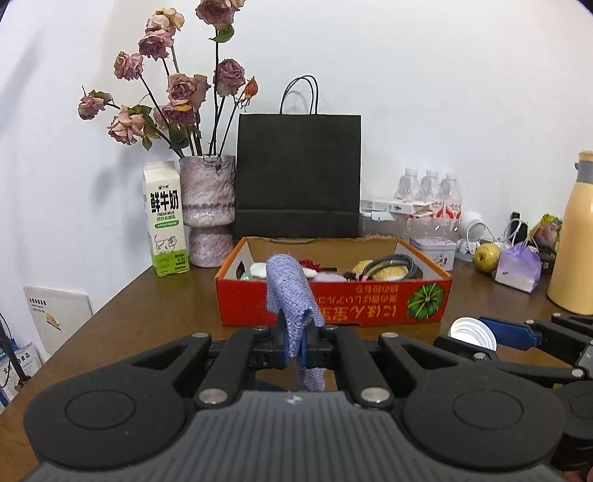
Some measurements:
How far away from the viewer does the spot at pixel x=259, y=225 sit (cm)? 56.3 cm
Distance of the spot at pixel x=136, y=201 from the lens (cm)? 65.3 cm
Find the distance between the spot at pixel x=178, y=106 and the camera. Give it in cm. 41.1 cm
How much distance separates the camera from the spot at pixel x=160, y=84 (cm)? 57.7 cm
